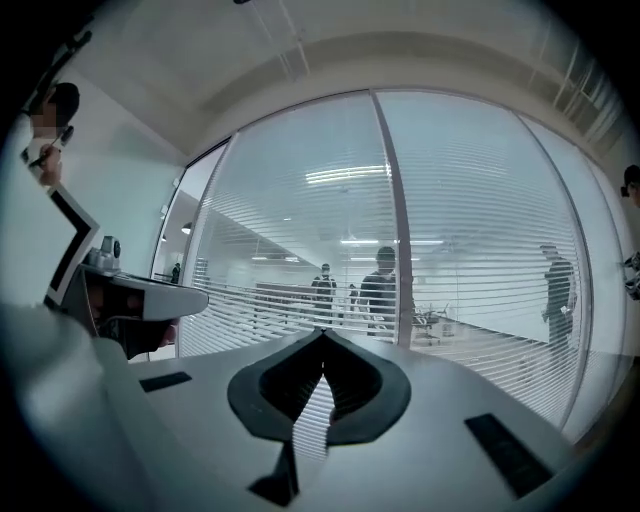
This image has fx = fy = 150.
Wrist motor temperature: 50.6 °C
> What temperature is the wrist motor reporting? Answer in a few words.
50.6 °C
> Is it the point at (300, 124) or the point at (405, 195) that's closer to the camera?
the point at (405, 195)
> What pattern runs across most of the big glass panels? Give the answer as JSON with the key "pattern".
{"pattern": "thin horizontal stripes"}
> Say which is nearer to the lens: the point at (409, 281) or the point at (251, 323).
the point at (409, 281)
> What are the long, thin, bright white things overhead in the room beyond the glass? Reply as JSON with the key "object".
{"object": "ceiling lights"}
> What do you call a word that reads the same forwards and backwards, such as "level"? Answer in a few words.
A palindrome
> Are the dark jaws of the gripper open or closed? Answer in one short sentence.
The gripper is closed, with its jaw tips together.
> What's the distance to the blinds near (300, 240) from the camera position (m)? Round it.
about 0.49 m
